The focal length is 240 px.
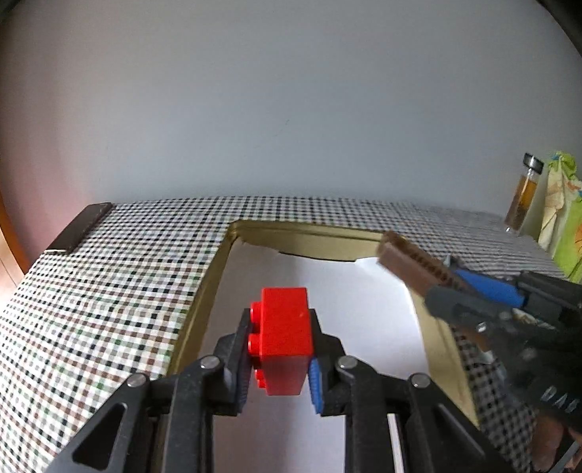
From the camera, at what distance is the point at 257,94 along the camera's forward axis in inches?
13.48

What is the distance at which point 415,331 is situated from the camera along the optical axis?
0.631 feet

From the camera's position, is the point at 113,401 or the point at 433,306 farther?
the point at 433,306

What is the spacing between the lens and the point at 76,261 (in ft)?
0.789

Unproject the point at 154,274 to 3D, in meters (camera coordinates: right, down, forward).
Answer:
(-0.154, 0.041, 0.240)

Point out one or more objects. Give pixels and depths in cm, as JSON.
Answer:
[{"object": "red brick", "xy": [285, 337], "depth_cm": 8.3}, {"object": "brown comb", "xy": [411, 260], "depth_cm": 11.8}, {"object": "gold-rimmed tray", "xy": [206, 301], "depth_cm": 18.1}]

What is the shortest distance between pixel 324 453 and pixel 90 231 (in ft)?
1.434

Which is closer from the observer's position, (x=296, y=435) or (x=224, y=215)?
(x=296, y=435)

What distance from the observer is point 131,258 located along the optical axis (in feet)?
0.843

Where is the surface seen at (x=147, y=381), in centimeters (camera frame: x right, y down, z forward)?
(-4.7, 4.7, 5.9)

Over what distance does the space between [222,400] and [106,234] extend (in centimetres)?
36.2

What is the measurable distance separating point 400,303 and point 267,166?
0.310m

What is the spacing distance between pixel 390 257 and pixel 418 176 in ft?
1.288

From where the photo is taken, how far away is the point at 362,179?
1.433 ft

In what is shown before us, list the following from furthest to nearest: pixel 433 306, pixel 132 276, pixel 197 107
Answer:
pixel 197 107 → pixel 132 276 → pixel 433 306

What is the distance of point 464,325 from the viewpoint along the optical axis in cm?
8.2

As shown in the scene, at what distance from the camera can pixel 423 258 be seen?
0.120 metres

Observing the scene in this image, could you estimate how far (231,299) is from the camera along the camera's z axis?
0.679ft
